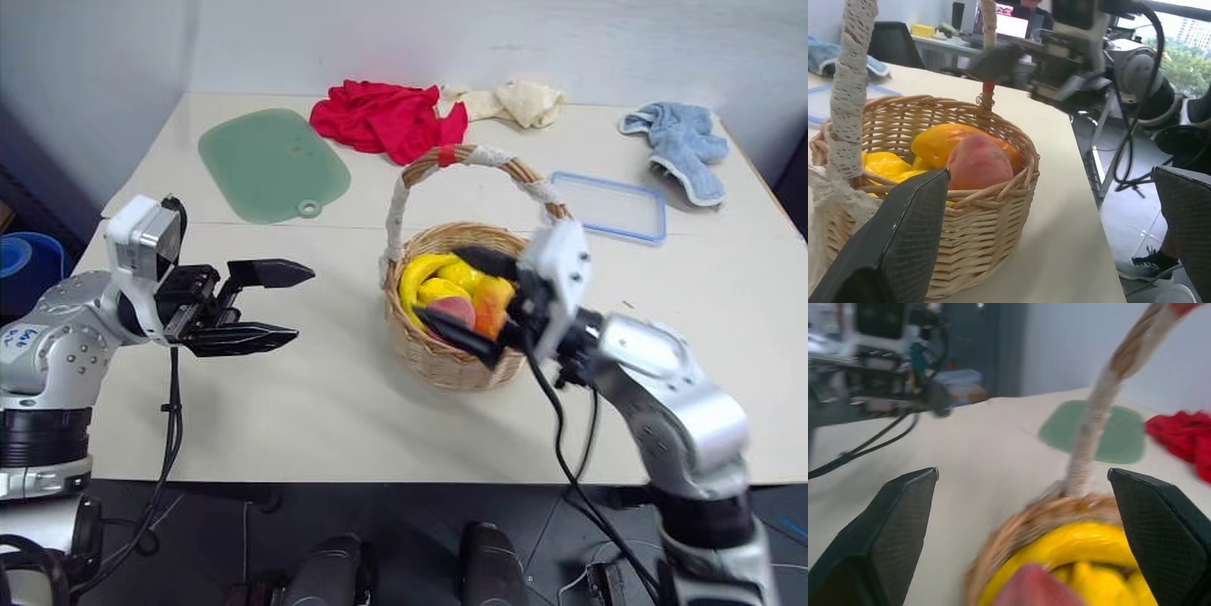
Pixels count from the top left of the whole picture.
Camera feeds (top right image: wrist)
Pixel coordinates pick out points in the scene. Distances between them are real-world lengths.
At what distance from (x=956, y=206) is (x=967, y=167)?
5.3cm

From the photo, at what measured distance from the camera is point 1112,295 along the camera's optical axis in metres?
0.279

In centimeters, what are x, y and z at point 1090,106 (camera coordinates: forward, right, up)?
(28.2, 7.7, 4.3)

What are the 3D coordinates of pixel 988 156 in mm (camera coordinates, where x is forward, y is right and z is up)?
(239, -16, -4)

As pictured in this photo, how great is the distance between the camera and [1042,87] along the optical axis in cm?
25.4

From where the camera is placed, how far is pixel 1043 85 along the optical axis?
25.4 centimetres

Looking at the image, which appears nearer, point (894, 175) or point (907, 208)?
point (907, 208)

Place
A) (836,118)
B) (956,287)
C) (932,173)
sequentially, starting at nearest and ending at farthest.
(932,173), (836,118), (956,287)

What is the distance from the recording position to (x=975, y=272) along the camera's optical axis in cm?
22.4

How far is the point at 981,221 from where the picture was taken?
20.1 centimetres

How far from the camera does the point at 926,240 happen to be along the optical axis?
77mm

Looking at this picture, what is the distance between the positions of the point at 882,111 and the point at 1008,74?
0.495 ft

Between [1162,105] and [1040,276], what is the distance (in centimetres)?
24.7

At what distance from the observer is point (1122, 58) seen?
0.314 m

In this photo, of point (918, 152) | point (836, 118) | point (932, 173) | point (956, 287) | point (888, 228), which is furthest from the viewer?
point (918, 152)

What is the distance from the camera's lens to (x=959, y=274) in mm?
210

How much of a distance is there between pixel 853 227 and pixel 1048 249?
7.99 inches

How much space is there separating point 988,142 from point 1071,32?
112mm

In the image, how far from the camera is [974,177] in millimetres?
228

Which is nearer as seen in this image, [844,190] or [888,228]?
[888,228]

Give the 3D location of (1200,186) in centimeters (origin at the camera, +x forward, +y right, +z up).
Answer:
(7.5, 5.0, -0.9)

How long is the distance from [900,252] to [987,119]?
0.286 m

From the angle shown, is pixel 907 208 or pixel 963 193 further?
pixel 963 193
